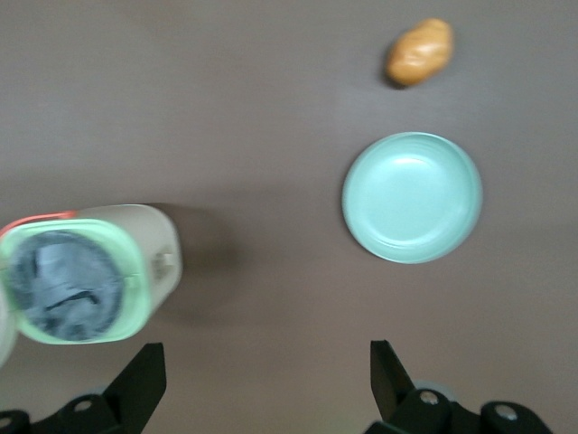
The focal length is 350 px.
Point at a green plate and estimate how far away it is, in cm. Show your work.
Location: (412, 189)
Edge pixels: (342, 197), (481, 197)
Apparent span = 481 - 342 = 139 px
True span ≈ 21.0 cm
Distance = focal length × true span / apparent span = 350 × 21.0 / 139 = 52.9 cm
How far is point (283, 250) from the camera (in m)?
0.57
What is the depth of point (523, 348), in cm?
58.9
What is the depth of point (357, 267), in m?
0.57
